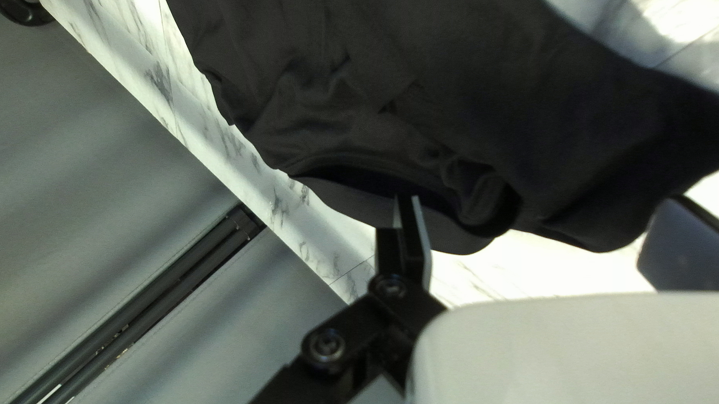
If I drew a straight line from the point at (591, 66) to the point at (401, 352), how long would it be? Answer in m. ~0.123m
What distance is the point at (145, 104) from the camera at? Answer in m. Roughly 0.583m from the viewpoint.
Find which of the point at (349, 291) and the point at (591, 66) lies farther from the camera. The point at (349, 291) is the more distant one.
